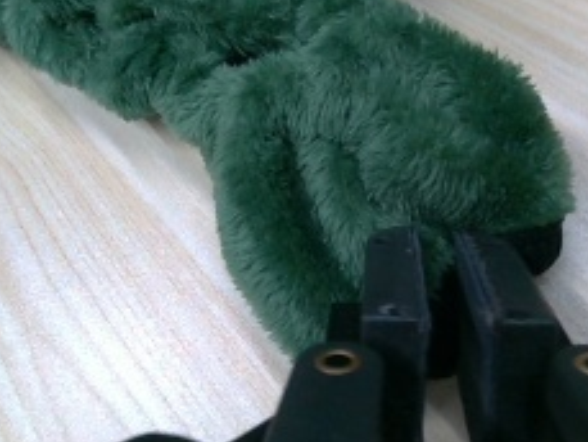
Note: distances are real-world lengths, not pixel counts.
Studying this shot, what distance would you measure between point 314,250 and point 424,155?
24 mm

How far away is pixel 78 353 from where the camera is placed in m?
0.135

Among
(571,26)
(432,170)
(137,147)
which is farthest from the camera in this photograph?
(137,147)

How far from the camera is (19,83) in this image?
17.8cm

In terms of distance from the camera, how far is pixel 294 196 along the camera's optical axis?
0.096 meters

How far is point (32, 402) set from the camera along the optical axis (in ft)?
0.438

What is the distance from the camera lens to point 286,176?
0.097 meters

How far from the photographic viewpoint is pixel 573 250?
11.1cm

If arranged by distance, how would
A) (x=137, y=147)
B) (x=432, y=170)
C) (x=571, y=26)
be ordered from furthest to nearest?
(x=137, y=147), (x=571, y=26), (x=432, y=170)

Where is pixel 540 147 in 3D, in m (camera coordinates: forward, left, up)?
(0.087, -0.041, 0.012)

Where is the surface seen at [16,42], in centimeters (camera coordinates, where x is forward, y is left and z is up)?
(15.6, 7.0, 4.6)

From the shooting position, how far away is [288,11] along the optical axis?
12.8 centimetres

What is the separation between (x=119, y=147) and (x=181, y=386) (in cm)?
6.8

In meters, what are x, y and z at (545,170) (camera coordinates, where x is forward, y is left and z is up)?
(0.087, -0.041, 0.008)

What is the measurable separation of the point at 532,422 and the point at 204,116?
0.080 metres

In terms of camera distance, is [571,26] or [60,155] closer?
[571,26]

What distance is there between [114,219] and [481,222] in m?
0.095

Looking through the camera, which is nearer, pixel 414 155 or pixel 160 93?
pixel 414 155

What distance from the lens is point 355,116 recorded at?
0.094 m

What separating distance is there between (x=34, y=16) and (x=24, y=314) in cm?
7.3

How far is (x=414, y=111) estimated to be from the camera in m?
0.091

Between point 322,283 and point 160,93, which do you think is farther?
point 160,93

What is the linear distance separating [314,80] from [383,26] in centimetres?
1.6
